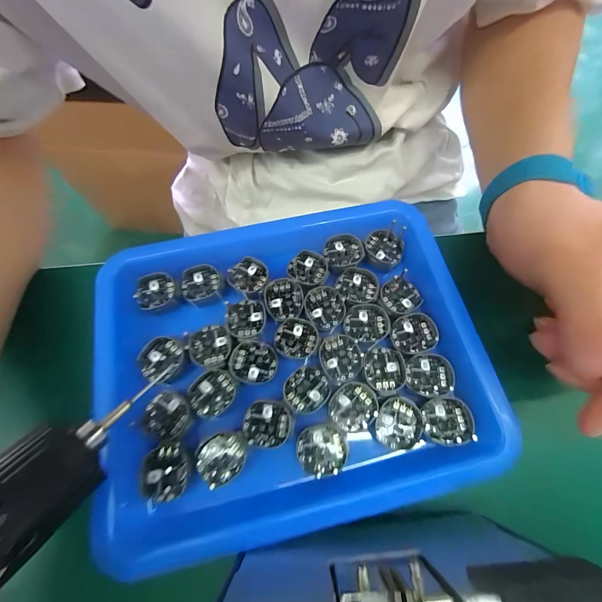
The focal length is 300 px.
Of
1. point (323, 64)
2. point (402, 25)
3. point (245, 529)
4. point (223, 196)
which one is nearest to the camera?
point (245, 529)

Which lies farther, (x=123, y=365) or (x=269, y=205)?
(x=269, y=205)

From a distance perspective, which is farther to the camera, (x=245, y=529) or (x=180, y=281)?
(x=180, y=281)

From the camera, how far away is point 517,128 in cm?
22.9

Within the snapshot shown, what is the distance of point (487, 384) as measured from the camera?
163mm

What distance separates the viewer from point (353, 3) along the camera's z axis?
0.184 meters

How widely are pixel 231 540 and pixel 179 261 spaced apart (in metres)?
0.159

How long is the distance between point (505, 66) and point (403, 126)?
0.089m

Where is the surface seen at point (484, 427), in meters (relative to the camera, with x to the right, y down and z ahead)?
(0.099, 0.068, 0.159)

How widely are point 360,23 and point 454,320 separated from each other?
7.98 inches

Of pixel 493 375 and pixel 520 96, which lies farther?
pixel 520 96

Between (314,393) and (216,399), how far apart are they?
57mm

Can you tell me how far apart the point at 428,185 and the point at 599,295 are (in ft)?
0.790

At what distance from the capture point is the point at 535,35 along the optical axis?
0.784ft

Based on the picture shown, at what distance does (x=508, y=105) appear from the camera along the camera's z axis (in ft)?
0.782

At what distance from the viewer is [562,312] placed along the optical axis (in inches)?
5.75

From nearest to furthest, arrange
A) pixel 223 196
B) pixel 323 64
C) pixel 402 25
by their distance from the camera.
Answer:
pixel 402 25, pixel 323 64, pixel 223 196

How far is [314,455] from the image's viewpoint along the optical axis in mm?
162

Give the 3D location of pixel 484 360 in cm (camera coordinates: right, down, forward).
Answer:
(10.4, 3.4, 16.7)

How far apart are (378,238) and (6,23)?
0.838 feet

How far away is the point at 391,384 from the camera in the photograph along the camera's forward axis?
0.176 meters

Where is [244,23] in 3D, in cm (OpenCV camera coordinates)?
(-3.7, -17.9, 19.2)

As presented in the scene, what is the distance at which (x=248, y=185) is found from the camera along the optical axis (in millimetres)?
303
